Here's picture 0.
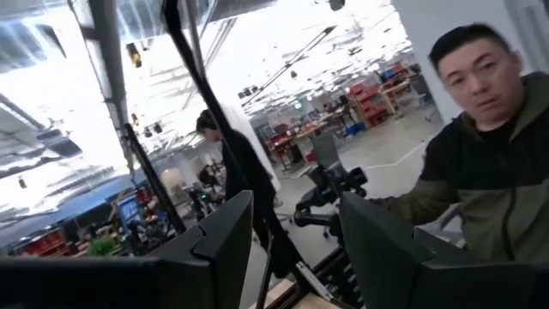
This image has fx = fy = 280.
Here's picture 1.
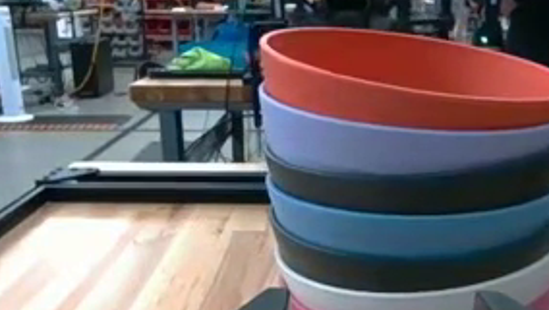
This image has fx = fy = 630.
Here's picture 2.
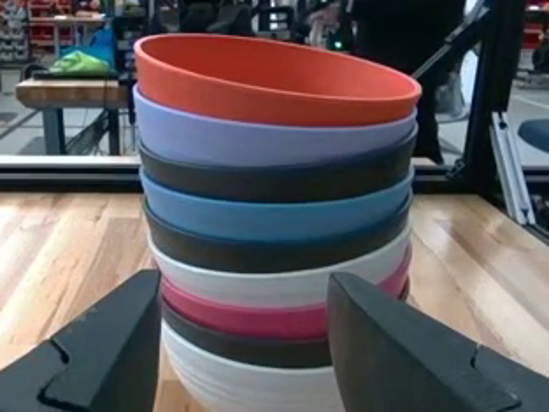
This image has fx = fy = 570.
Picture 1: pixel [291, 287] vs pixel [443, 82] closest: pixel [291, 287]
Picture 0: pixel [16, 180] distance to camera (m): 4.12
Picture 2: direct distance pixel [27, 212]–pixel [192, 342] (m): 0.46
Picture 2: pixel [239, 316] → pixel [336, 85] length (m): 0.16
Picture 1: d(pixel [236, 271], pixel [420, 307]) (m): 0.34
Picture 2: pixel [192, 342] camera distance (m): 0.29
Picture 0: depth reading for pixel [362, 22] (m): 5.26
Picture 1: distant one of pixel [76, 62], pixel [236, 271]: pixel [76, 62]
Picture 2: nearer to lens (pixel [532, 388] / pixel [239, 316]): pixel [532, 388]
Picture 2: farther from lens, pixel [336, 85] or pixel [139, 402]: pixel [336, 85]
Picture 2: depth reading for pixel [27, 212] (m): 0.66
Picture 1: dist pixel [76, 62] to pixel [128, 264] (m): 5.49
